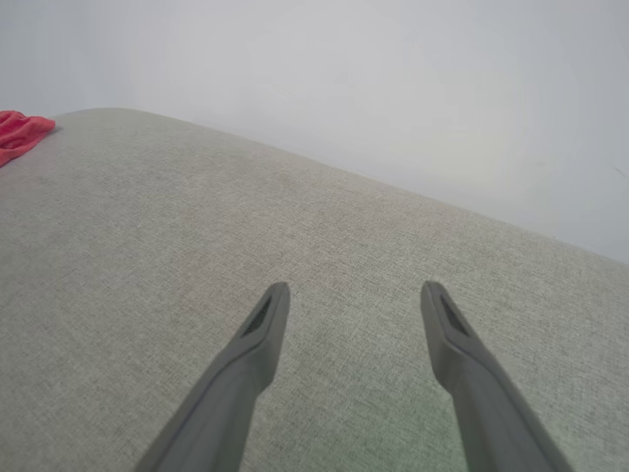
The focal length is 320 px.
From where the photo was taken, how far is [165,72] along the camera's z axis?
585mm

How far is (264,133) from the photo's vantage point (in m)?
0.543

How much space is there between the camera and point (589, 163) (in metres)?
0.319

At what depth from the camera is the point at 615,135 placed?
0.961 ft

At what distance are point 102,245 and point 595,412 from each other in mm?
303

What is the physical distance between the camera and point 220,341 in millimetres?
172

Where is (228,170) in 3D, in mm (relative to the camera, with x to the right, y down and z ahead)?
(-81, -62, 318)

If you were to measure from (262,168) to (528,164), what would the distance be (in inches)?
11.86

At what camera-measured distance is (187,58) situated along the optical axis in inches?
21.29

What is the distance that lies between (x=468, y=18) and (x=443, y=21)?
2.5 cm

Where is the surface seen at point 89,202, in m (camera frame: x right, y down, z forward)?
(-0.179, -0.027, 0.275)

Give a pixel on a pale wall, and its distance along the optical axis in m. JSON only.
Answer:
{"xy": [386, 98], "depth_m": 0.401}

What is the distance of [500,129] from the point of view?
0.350 m

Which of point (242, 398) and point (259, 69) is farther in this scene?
point (259, 69)

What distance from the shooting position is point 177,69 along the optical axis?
1.854ft

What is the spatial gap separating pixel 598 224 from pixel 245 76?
51.4cm

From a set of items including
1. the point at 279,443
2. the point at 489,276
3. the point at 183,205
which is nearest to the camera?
the point at 279,443
